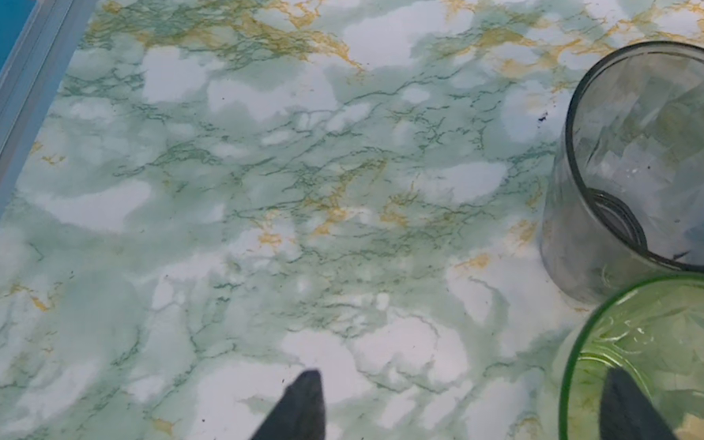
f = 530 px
Pixel <139, 393> is at a depth of three hundred thirty-two millimetres.
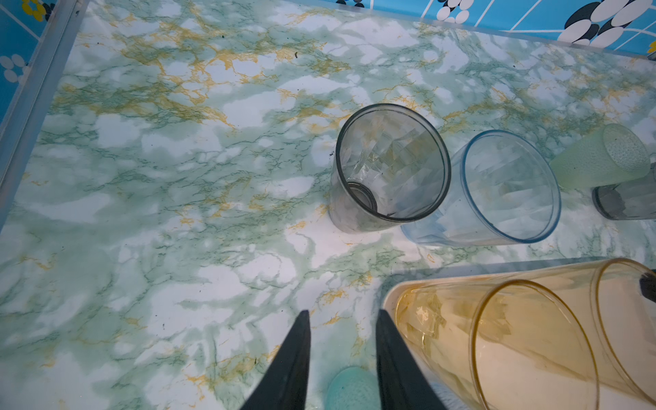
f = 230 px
Pixel <477, 236> is at a depth of one hundred seventy-seven millimetres.
